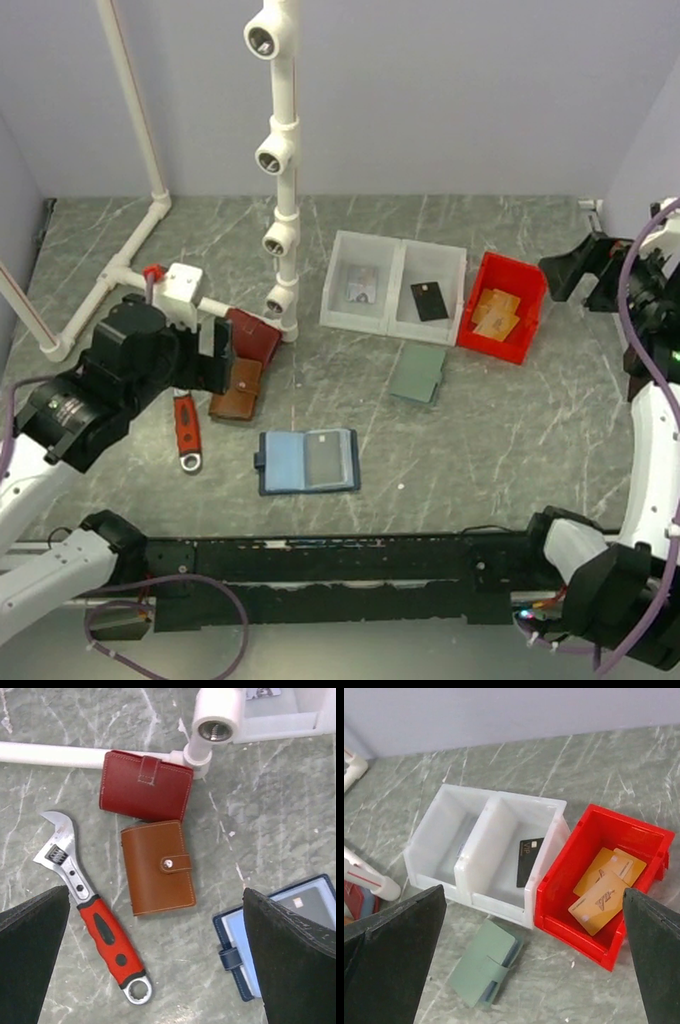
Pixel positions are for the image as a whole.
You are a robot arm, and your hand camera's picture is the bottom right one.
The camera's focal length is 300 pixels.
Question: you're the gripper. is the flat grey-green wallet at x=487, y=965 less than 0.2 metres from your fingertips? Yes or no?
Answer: no

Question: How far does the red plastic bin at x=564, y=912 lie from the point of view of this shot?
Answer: 0.445 metres

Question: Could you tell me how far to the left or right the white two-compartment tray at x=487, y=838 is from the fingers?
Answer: left: 0.083 metres

